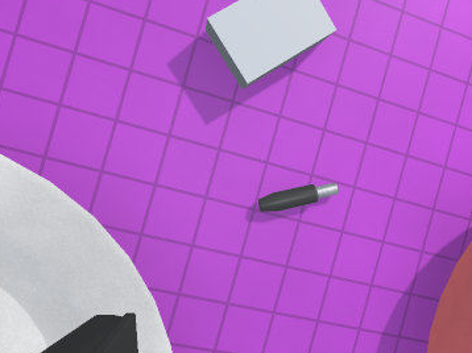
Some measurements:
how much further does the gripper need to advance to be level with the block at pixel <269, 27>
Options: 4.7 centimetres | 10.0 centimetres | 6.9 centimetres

10.0 centimetres

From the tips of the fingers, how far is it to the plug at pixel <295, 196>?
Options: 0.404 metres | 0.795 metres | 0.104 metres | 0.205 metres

0.104 metres

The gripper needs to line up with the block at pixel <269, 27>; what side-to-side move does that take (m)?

0.016 metres to the left

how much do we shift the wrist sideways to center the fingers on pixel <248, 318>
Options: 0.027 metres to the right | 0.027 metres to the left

0.027 metres to the left

